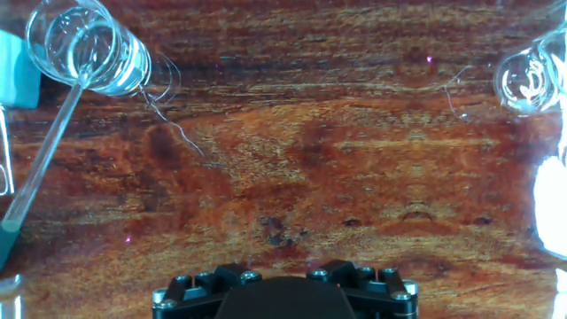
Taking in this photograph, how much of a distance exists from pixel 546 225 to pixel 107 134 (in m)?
0.52

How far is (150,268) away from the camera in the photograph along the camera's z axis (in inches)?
18.18

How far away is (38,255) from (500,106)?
556 mm

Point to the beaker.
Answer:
(84, 49)

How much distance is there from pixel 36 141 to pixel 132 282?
0.639 feet

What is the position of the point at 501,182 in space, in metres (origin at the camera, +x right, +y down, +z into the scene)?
(0.247, 0.021, 0.462)

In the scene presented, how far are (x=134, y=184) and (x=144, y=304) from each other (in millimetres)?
138

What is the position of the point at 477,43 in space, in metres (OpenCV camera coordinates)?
(0.216, -0.138, 0.458)

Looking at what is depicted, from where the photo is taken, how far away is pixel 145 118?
1.502ft

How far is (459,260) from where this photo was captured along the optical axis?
46.4 centimetres

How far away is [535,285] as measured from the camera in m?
0.47

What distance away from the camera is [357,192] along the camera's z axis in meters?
0.46

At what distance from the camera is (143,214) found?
46.0 centimetres

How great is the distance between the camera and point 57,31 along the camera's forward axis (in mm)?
390

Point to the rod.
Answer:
(44,151)

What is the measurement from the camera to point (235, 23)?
45.6 cm
